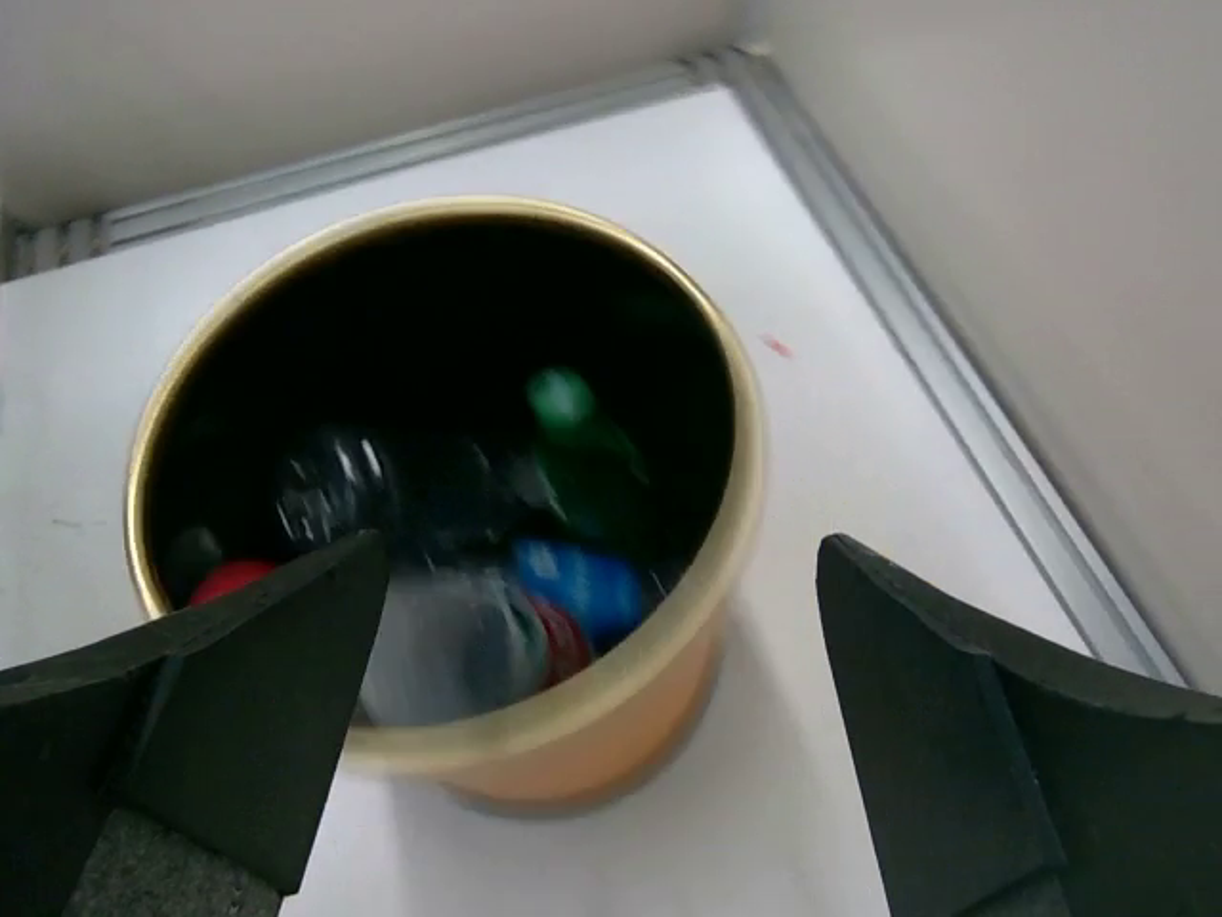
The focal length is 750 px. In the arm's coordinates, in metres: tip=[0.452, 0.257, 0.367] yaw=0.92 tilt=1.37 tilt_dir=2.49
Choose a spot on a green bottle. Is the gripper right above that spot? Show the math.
Green bottle: at (592, 467)
Spot straight below the gripper: (611, 648)
Offset right in the picture: about -0.016 m
Offset up in the picture: about 0.128 m
Picture right, in the arm's axes = (cos(yaw), sin(yaw)) = (cos(0.92), sin(0.92)) = (0.606, 0.796)
Picture up, in the arm's axes = (-sin(yaw), cos(yaw)) = (-0.796, 0.606)
Move = offset right * picture right + offset up * picture up = -0.016 * (0.606, 0.796) + 0.128 * (-0.796, 0.606) = (-0.112, 0.065) m
New position = tip + move = (0.452, 0.257) + (-0.112, 0.065) = (0.340, 0.322) m
Distance to move = sqrt((-0.112)^2 + 0.065^2) = 0.129 m
Lined up (within 0.02 m)? 0.129 >= 0.02, so no
